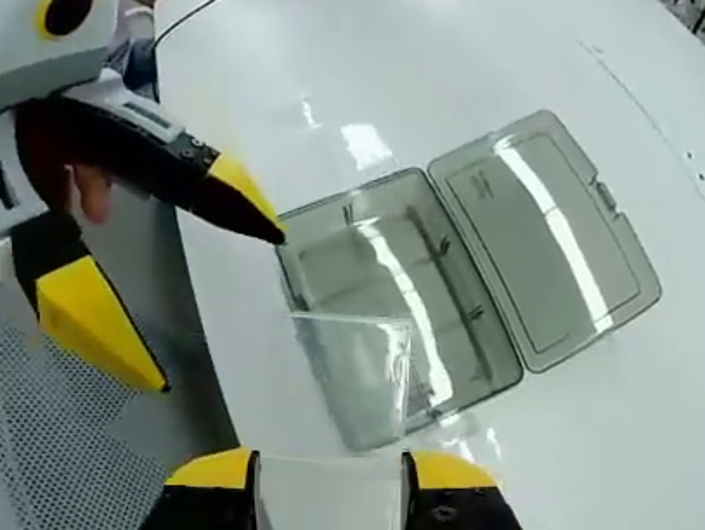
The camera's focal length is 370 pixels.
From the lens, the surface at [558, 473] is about 21.5 cm away.
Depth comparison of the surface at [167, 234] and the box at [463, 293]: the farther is the surface at [167, 234].
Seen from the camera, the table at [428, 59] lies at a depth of 36.7 cm.
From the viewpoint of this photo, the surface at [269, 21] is 41.5 cm away.
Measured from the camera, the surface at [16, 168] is 8.1 cm away.
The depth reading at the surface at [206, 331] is 26.6 cm.
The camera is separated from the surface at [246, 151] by 32.6 cm.
